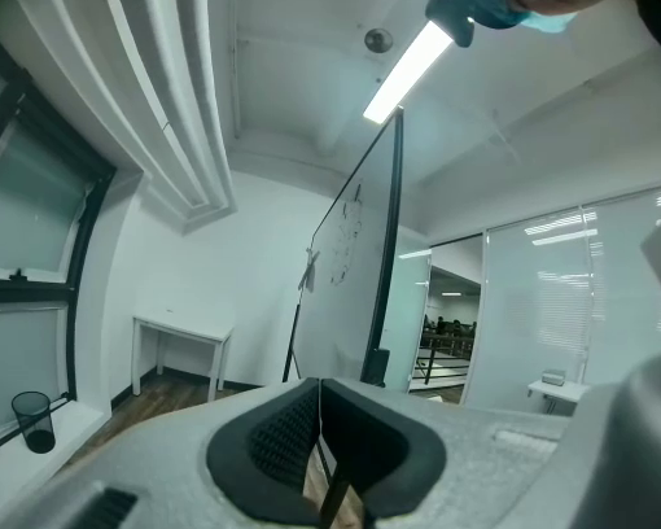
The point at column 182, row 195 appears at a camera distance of 1.7 meters.
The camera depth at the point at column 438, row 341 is 3.4 meters.
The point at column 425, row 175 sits 3.1 meters from the camera.
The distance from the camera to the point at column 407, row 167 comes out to 3.0 meters.
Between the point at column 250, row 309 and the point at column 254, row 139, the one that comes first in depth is the point at column 250, row 309.
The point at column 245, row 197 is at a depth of 2.2 meters.
